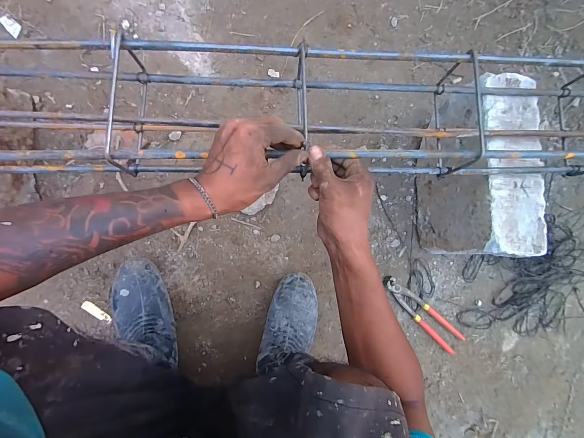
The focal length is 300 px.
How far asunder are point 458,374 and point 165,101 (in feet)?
2.80

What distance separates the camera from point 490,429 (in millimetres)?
670

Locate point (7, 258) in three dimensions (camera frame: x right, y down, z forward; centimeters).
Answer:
(-19.1, 2.7, 20.0)

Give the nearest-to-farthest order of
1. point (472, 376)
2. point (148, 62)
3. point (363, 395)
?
point (363, 395)
point (148, 62)
point (472, 376)

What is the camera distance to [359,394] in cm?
20.4

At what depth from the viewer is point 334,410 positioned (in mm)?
197

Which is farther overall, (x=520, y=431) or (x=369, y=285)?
(x=520, y=431)

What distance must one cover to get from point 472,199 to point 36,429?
0.57 m

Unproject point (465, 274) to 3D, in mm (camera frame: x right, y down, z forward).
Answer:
(386, 123, 664)

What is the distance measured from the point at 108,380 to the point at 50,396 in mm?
45

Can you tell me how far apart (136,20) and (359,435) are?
29.98 inches

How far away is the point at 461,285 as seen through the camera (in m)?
0.66

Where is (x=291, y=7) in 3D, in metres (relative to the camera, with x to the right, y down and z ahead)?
(-0.001, -0.451, 0.638)

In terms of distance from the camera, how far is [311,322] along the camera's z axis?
1.952 feet

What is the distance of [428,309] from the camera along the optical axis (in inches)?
25.12

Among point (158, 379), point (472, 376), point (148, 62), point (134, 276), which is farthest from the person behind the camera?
point (472, 376)

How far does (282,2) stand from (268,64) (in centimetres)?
14.1

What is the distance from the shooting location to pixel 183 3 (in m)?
0.61

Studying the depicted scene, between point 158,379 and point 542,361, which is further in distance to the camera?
point 542,361

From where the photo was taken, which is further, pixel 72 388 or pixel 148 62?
pixel 148 62

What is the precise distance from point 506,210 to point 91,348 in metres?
0.55

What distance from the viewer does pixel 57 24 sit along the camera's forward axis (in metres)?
0.58

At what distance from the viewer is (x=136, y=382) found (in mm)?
279
